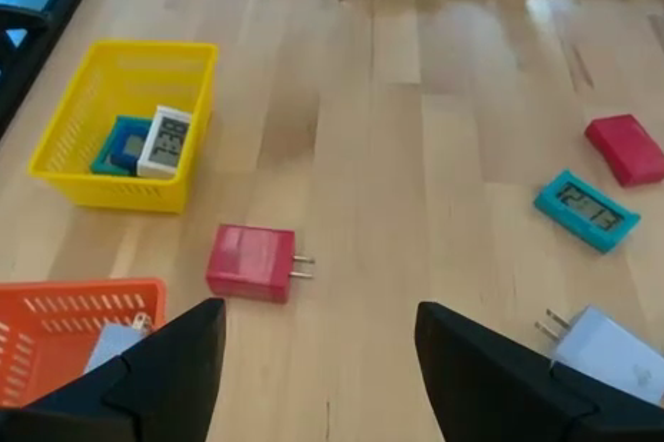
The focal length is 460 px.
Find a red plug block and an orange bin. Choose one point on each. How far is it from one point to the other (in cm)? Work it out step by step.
Red plug block: at (626, 146), depth ~ 36.7 cm
Orange bin: at (37, 325), depth ~ 30.3 cm
Difference across the image ~ 45.7 cm
Depth difference = 36.7 - 30.3 = 6.4 cm
Total distance = sqrt(difference across the image**2 + depth difference**2) = sqrt(45.7**2 + 6.4**2) = 46.1 cm
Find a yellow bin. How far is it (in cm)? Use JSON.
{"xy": [136, 76], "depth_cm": 42.2}
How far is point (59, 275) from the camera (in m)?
0.35
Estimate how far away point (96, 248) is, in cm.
35.8
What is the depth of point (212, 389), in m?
0.09
